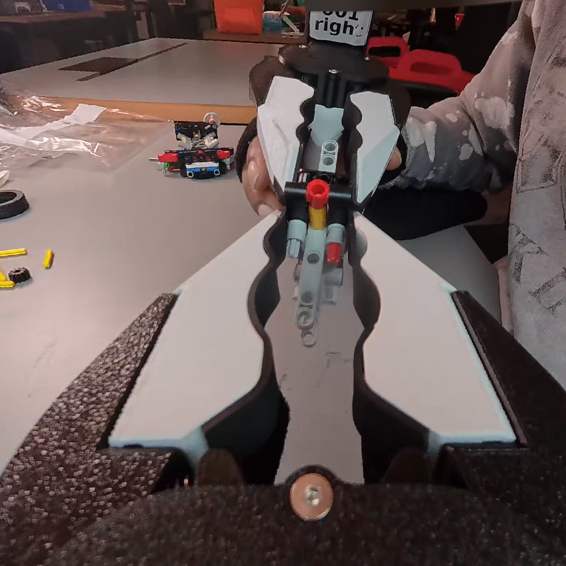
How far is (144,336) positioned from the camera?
88 millimetres

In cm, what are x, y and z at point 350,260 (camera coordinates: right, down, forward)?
(2.5, -0.9, 12.8)

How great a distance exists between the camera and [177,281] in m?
0.32

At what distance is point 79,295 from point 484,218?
1.373 ft

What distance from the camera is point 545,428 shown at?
6.1cm

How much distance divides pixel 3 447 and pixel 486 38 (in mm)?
1292

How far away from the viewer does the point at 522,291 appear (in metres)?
0.24

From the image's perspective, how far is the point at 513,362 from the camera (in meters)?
0.07

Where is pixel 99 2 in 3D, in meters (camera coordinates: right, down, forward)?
(-1.705, -2.685, 3.591)

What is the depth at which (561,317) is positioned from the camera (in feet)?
0.68

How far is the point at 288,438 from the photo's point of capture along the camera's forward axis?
0.21m

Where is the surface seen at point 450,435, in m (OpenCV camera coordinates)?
(0.029, 0.026, 0.062)

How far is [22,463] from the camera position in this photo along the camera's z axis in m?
0.07

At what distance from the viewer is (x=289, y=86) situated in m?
0.20
